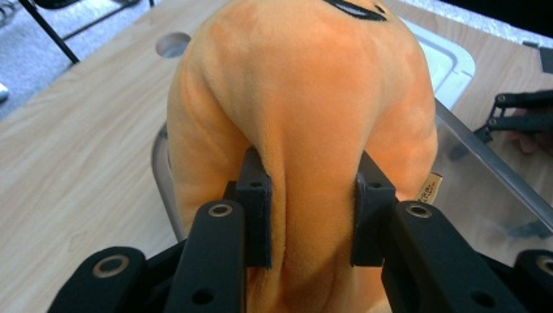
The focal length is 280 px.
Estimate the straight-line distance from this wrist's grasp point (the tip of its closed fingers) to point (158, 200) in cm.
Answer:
21.4

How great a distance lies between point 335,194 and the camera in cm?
8.3

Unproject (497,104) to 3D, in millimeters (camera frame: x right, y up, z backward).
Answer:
(204, 48, -259)

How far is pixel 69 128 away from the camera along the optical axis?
0.325 m

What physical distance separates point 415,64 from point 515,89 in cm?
32.6

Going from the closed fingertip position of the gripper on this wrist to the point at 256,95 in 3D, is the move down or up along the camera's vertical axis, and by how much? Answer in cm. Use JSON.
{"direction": "up", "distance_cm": 2.5}

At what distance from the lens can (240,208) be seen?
0.074 metres

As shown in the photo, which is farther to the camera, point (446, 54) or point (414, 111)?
point (446, 54)

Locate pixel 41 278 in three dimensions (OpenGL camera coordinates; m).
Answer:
(-0.211, -0.109, -0.251)

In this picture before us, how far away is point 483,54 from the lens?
358mm

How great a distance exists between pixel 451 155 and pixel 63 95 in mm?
457

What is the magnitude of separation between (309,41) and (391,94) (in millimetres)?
36

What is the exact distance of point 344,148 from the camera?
0.082 meters

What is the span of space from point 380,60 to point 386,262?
6.1cm

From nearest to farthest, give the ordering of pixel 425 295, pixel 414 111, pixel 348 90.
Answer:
pixel 425 295 → pixel 348 90 → pixel 414 111

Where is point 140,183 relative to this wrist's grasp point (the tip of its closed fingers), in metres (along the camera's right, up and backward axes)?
(-0.150, -0.020, -0.177)

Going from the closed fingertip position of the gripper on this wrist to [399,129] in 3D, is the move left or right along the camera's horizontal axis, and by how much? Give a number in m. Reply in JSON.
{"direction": "right", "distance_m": 0.037}

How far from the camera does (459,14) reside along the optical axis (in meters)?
1.263

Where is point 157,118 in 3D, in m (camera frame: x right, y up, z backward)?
(-0.139, 0.045, -0.328)

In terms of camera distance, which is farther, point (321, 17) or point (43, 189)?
point (43, 189)

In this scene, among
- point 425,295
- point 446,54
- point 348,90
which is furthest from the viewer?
point 446,54

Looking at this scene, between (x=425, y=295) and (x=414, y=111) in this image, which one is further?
(x=414, y=111)

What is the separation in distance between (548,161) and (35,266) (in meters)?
0.507

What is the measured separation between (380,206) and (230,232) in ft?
0.138

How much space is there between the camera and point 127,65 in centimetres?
36.8

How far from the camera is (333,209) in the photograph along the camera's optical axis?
0.273 feet

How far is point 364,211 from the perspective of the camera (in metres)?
0.079
